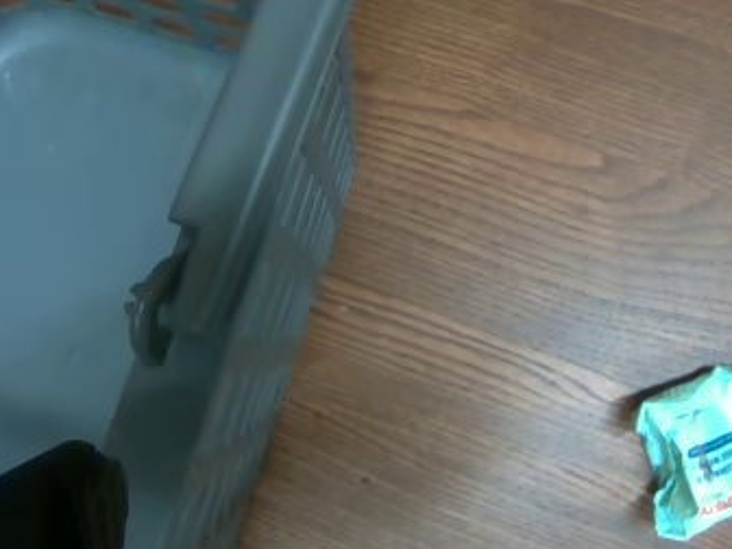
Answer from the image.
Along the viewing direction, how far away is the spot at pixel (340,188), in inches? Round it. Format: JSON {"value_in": 15}
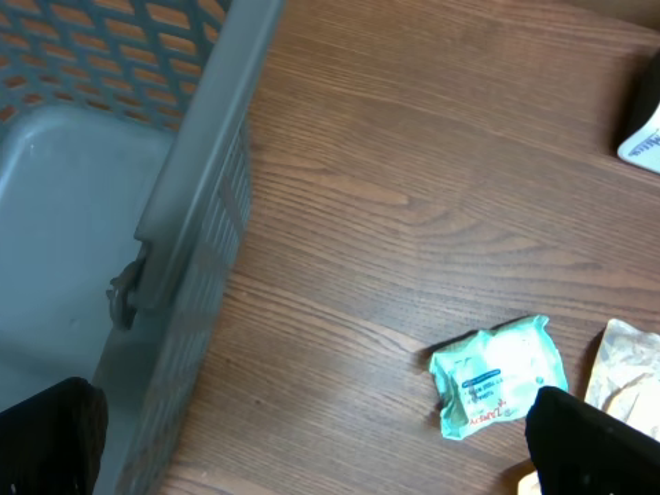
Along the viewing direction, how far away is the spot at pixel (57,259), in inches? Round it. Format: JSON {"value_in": 15}
